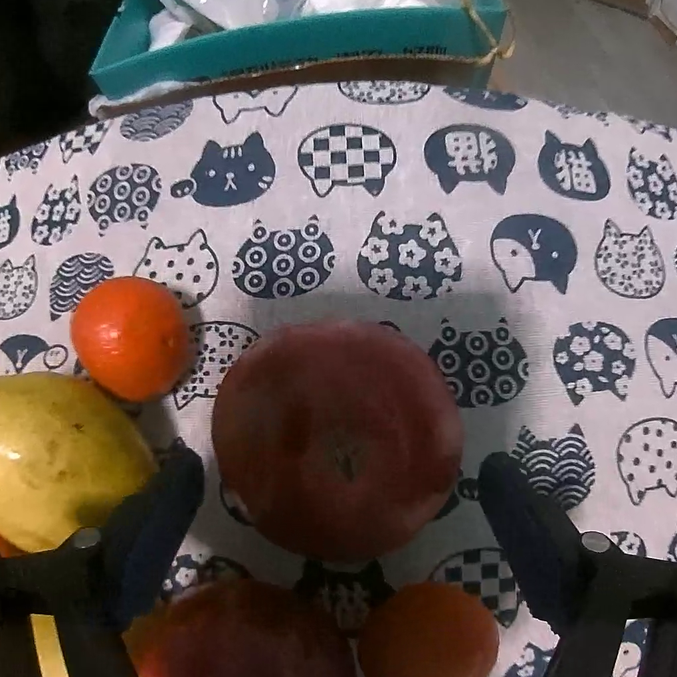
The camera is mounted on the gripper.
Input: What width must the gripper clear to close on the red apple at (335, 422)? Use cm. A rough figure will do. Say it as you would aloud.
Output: seven centimetres
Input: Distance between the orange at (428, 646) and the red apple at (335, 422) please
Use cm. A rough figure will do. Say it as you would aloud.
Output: seven centimetres
